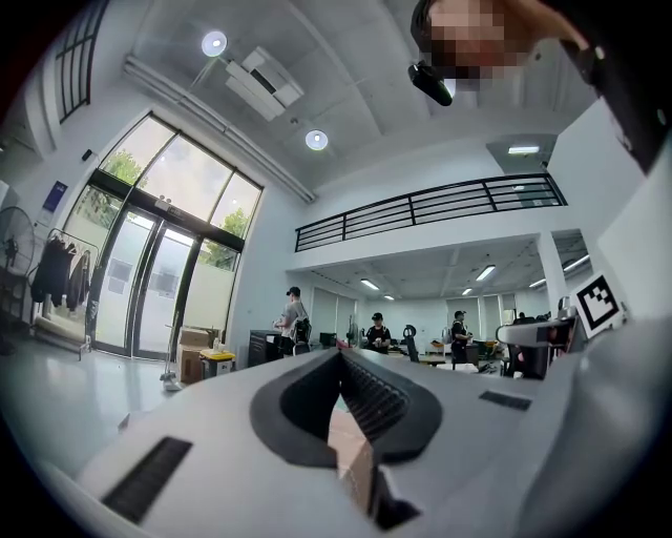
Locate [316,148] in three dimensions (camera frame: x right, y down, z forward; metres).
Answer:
(-0.451, -2.855, 3.172)

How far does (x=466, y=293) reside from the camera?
5300 millimetres

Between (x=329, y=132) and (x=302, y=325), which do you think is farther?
(x=329, y=132)

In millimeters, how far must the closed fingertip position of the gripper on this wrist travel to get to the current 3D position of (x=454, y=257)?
3494

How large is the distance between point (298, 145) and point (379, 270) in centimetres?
424.1

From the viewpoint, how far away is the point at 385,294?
20.080ft

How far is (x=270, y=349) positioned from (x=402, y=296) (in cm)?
552.7

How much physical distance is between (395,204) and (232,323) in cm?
413.8

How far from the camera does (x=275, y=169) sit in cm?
357.6

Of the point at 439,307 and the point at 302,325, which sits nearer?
the point at 302,325

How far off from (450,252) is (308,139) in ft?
13.048

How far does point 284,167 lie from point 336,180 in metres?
1.460

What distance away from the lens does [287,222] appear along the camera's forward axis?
13.839 feet

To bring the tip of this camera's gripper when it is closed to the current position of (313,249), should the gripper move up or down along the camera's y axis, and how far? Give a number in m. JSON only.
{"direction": "up", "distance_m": 0.538}

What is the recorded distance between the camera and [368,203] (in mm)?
3486

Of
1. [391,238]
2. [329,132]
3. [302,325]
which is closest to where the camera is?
[302,325]

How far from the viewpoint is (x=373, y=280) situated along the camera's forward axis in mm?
4766

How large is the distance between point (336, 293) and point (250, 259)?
139.62 inches

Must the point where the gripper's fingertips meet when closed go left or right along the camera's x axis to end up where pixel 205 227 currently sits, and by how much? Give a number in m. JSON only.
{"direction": "left", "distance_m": 2.626}

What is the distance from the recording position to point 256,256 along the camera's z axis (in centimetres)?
337.1

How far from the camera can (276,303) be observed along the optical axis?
369.3 centimetres

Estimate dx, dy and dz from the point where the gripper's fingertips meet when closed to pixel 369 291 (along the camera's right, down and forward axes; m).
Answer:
(1.366, 0.839, 6.310)

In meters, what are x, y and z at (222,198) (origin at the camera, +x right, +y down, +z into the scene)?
(-2.573, -1.633, 2.952)

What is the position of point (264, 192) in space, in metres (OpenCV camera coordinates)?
(-1.883, -2.032, 3.711)

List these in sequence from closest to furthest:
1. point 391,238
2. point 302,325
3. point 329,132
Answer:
point 302,325
point 391,238
point 329,132

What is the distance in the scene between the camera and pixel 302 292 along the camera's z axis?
4.466 m

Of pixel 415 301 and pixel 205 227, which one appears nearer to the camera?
pixel 205 227
